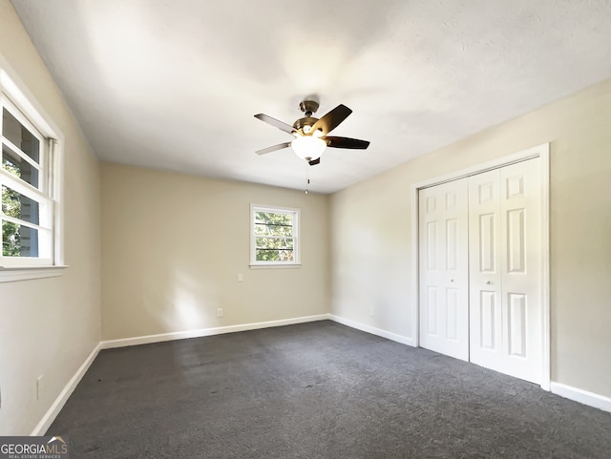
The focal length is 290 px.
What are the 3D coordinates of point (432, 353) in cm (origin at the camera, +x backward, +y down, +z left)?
(-354, 154, -158)

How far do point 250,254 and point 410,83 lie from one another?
11.7ft

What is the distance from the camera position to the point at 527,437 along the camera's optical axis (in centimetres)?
191

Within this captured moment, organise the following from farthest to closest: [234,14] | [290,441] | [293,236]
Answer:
[293,236]
[290,441]
[234,14]

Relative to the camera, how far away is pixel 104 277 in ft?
12.7

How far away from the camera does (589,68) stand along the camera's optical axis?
2.04m

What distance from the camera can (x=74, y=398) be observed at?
2.42m

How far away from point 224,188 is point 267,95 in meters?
2.67

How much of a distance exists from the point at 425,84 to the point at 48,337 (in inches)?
132

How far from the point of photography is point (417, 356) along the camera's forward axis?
346 cm

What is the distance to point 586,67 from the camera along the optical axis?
2029 mm

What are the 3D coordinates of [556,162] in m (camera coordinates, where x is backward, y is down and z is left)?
(-2.51, -0.59, -2.20)

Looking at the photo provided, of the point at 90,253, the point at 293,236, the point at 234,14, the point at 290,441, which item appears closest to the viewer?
the point at 234,14

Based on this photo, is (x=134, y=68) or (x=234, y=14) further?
(x=134, y=68)

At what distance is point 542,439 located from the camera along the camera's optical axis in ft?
6.20

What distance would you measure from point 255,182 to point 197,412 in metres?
3.52

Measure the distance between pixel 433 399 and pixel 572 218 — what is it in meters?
1.92

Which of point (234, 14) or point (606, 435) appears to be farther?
point (606, 435)

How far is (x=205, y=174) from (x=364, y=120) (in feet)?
8.83

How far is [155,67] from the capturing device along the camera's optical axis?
6.48 ft

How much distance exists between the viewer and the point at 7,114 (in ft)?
5.78

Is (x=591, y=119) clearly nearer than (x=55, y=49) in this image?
No

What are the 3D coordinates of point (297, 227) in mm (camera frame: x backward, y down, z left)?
(-5438, -36, 154)
